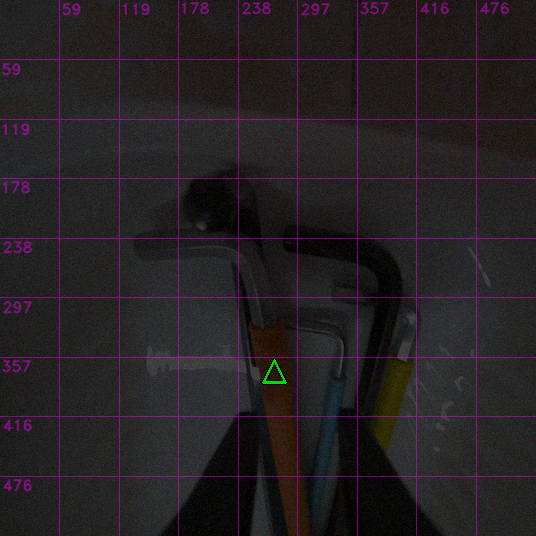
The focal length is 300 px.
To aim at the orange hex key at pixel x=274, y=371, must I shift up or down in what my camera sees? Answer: Up.
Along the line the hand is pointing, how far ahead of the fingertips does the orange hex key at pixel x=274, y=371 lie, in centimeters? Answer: 1.4cm.
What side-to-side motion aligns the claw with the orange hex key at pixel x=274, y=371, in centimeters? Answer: 0.7cm to the left.
